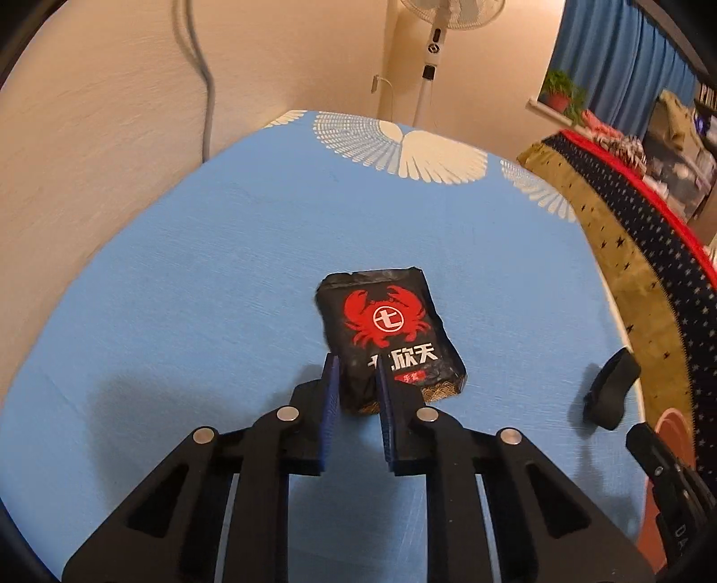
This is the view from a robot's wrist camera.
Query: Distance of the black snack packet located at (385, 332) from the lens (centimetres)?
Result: It's 14.6 cm away.
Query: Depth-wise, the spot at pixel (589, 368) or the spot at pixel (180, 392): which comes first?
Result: The spot at pixel (180, 392) is nearer the lens.
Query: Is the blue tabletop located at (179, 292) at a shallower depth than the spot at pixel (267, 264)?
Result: yes
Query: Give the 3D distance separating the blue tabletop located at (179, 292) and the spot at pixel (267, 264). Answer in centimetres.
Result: 6.1 cm or so.
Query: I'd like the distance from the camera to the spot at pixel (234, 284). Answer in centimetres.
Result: About 15.7 cm from the camera.
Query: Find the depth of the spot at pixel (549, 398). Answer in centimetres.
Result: The camera is 13.5 cm from the spot at pixel (549, 398).
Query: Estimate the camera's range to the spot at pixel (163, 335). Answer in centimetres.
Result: It's roughly 12.6 cm from the lens.
